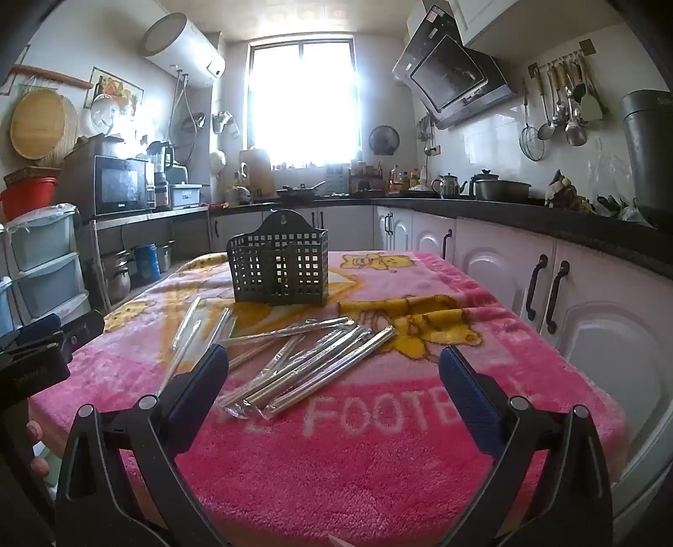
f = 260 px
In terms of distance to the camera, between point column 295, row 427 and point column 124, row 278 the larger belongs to point column 124, row 278.
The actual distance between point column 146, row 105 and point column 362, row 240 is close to 6.6 ft.
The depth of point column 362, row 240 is 6.3 ft.
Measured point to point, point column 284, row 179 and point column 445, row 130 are 4.9 ft apart.
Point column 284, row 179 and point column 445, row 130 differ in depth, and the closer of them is point column 445, row 130.
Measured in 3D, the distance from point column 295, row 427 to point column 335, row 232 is 5.8 ft.
